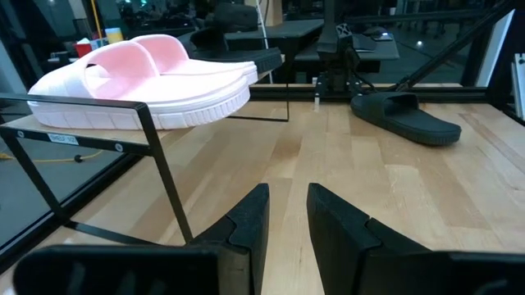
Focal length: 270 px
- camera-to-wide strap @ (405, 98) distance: 54.7 centimetres.
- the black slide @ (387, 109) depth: 54.6 centimetres.
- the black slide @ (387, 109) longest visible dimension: 21.3 centimetres.
